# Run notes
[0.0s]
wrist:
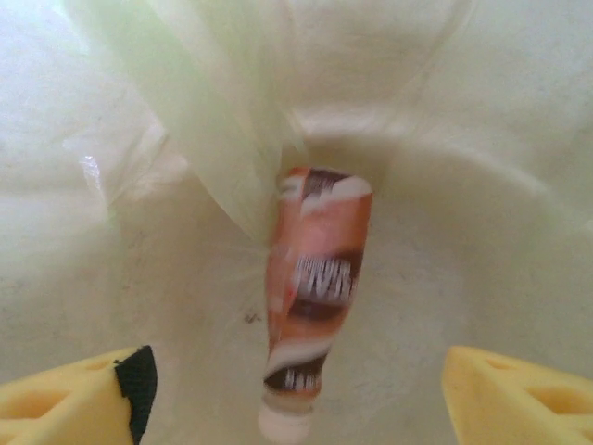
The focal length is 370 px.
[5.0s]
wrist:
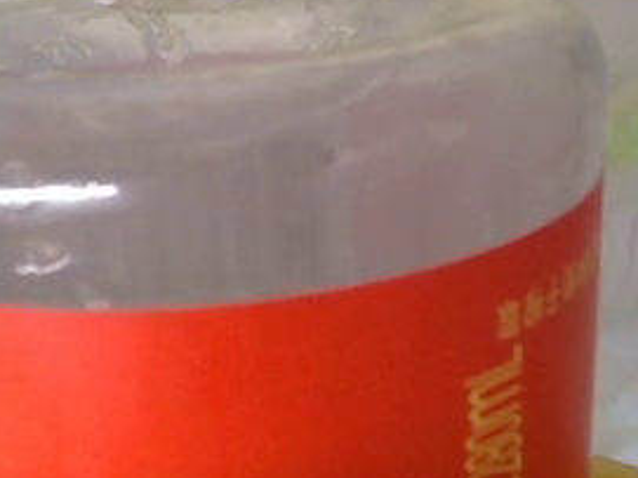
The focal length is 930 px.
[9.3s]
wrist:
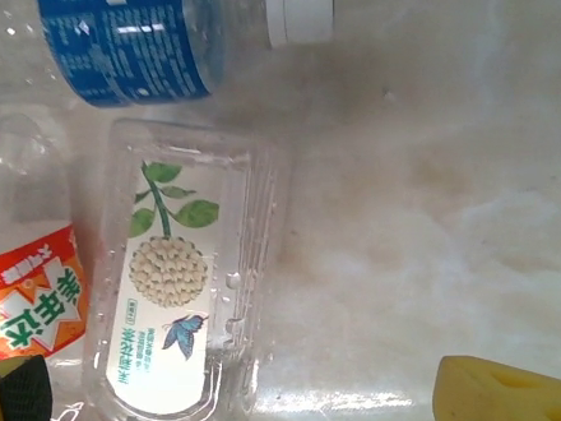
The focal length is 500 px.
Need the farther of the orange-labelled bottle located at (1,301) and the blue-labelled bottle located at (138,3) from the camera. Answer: orange-labelled bottle
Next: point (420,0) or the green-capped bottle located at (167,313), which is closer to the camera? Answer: green-capped bottle located at (167,313)
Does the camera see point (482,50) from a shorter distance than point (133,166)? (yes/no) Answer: No.
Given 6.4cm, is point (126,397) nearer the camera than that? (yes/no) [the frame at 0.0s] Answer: No.
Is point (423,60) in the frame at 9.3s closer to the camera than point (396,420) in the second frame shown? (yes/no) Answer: No.
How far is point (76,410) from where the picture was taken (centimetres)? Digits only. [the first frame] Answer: 6.2
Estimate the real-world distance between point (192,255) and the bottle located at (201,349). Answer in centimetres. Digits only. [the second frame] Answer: 0.5
